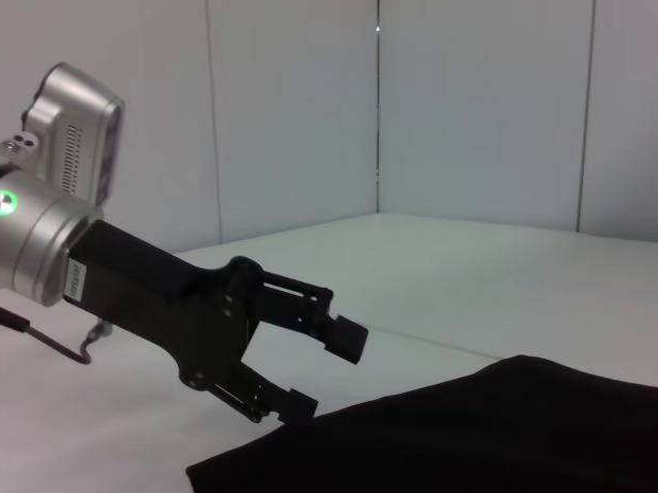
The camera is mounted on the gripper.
> Please report the distance between the lens and the surface at [616, 346]. Use m. Just the number.
0.529
> depth of the surface at [379, 289]
Use m. Just the number.
0.725
> Which object lies further away from the lens, the surface at [365, 186] or the surface at [385, 462]?
surface at [365, 186]
> How much farther from the camera is the surface at [93, 345] than the surface at [428, 430]? Use m. Just the number.
0.177
> What is the distance between the camera and the surface at [271, 316]? Use m. Just the number.
0.348
> What's the distance between the surface at [271, 316] and the surface at [385, 462]? Use m. Just the number.
0.102
> Could you tell me how far apart the surface at [379, 289] and the surface at [616, 346] really are? Use m. Just the number.
0.268
